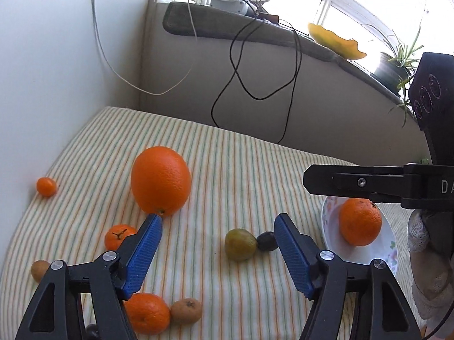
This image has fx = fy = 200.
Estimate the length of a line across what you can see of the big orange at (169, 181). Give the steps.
Actual size ~ 6.2 cm
Opposite edges: (130, 178), (191, 183)
Size in the image = sqrt((191 - 130)**2 + (183 - 178)**2) = 61 px
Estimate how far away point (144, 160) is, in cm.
18.4
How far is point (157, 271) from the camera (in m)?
0.162
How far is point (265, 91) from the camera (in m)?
0.466
